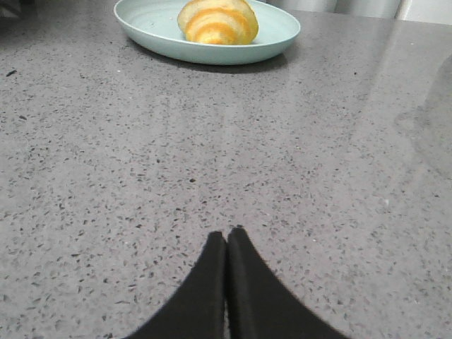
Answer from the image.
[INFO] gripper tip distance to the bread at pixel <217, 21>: 10.7 in.
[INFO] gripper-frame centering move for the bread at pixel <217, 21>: Left: 0.3 in / up: 3.2 in.
